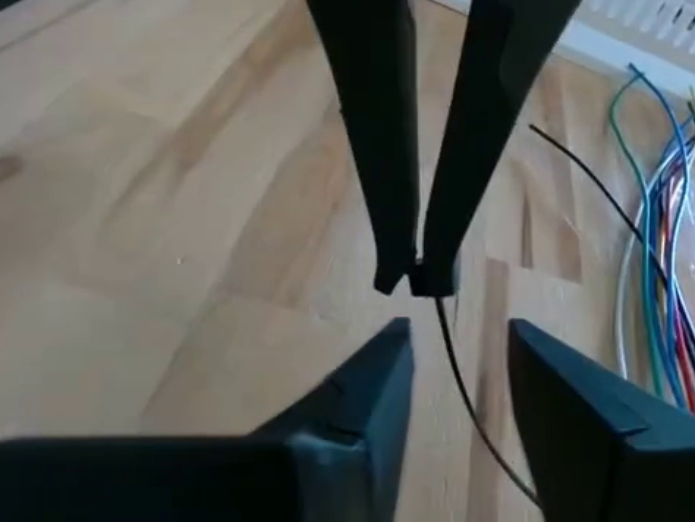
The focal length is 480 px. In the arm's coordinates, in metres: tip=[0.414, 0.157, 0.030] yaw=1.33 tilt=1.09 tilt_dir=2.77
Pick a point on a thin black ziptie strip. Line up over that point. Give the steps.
Thin black ziptie strip: pixel (453, 354)
Where the gripper would land: (420, 418)
Error right in the picture ≈ 0.011 m
Error up in the picture ≈ 0.023 m
Picture right, in the arm's axes = (cos(yaw), sin(yaw)) = (cos(1.33), sin(1.33)) = (0.238, 0.971)
Picture up, in the arm's axes = (-sin(yaw), cos(yaw)) = (-0.971, 0.238)
Move = error right × picture right + error up × picture up = 0.011 × (0.238, 0.971) + 0.023 × (-0.971, 0.238) = (-0.020, 0.016) m
Goal = tip + move = (0.414, 0.157) + (-0.020, 0.016) = (0.394, 0.173) m
Distance to move = √((-0.020)² + 0.016²) = 0.026 m
Lined up before moving (within 0.02 m)? 0.026 ≥ 0.02, so no
